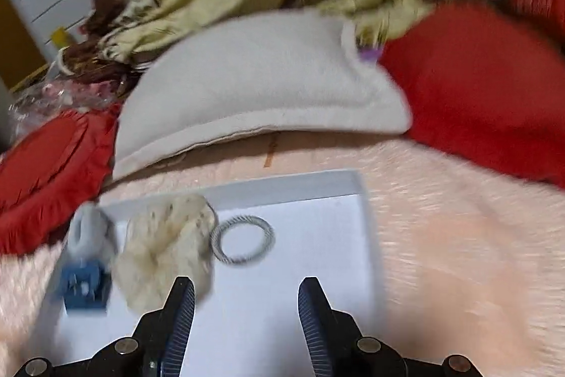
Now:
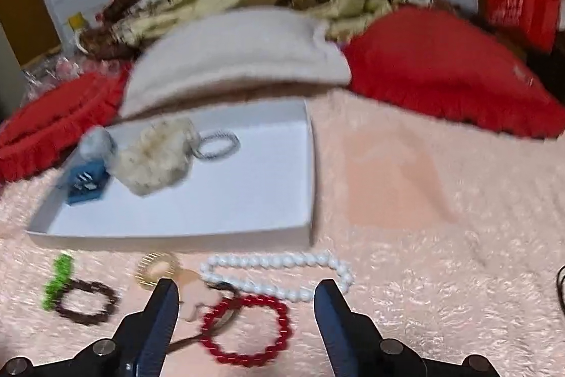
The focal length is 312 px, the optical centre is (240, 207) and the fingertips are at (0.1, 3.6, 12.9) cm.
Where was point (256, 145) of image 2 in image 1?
[298, 240]
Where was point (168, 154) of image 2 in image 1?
[180, 265]
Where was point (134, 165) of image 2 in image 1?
[139, 285]
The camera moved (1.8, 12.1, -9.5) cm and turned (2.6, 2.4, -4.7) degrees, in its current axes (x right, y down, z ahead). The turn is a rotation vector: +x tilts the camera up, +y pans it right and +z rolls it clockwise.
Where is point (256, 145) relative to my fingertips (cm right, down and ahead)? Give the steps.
Match in image 1: (298, 240)
Lens distortion: small
Corrected for the turn = (298, 240) rotated by (-2.6, -2.4, 4.7) degrees = (281, 258)
Parallax in y = 258 − 145 = 113 px
Pixels from centre = 258 − 207 = 51 px
Depth = (focal length × move down − pixels from centre × move ahead) ÷ parallax = (312 × 12.1 − 51 × (-9.5)) ÷ 113 = (3775.2 − (-484.5)) ÷ 113 = 4259.7 ÷ 113 = 37.7 cm
Right of the camera = (x − centre x) × depth ÷ focal length = (256 − 240) × 37.7 ÷ 312 = 1.9 cm
Down from the camera = (y − centre y) × depth ÷ focal length = (145 − 207) × 37.7 ÷ 312 = -7.5 cm
Offset = (right, down, depth) − fingertips = (1.9, -7.5, 37.7) − (0.1, 3.6, 12.9) = (1.8, -11.1, 24.8) cm
Would the fingertips close on that exact spot? no
